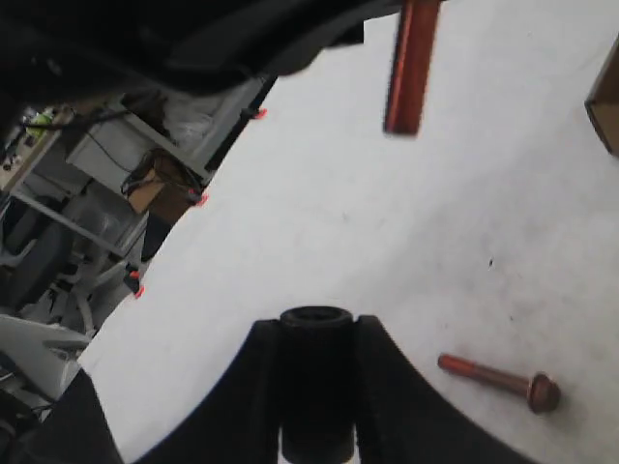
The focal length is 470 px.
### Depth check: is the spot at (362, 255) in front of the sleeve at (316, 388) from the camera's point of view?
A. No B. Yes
A

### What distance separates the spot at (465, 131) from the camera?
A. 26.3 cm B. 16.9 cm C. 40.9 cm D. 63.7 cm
C

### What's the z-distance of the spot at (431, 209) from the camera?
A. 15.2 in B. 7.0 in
A

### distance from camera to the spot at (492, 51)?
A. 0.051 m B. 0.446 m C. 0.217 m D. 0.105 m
B

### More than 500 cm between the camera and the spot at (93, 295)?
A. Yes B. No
B

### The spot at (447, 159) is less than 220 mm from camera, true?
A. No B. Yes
A

